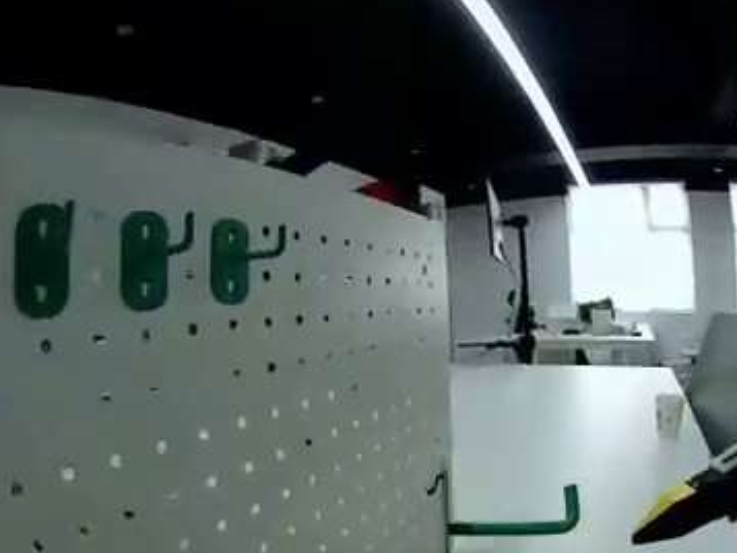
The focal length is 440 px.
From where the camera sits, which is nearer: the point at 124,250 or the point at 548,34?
the point at 124,250

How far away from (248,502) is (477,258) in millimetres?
5423

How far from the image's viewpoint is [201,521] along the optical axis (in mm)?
185

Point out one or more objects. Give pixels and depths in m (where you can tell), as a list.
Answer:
- chair [721,378]: 0.858 m
- cup [669,413]: 0.716 m
- white pegboard [180,479]: 0.181 m
- green hook assembly [517,529]

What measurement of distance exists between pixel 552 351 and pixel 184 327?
12.850ft

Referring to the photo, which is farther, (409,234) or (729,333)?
(729,333)

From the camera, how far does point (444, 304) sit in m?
0.442

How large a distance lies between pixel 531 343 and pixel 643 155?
11.713 feet

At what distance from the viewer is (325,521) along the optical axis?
0.859 ft

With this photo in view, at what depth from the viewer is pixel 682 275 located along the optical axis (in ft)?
14.436

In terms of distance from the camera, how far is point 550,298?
17.269ft

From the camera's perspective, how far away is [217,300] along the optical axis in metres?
0.216

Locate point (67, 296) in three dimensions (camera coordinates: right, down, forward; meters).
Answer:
(-0.125, 0.001, 0.149)

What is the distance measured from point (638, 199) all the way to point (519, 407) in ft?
16.381

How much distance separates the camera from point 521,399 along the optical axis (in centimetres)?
119.3

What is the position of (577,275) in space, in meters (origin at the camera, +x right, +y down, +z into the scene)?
(2.632, -0.088, 5.141)

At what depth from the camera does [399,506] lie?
0.340m

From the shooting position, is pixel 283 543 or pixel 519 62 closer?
pixel 283 543
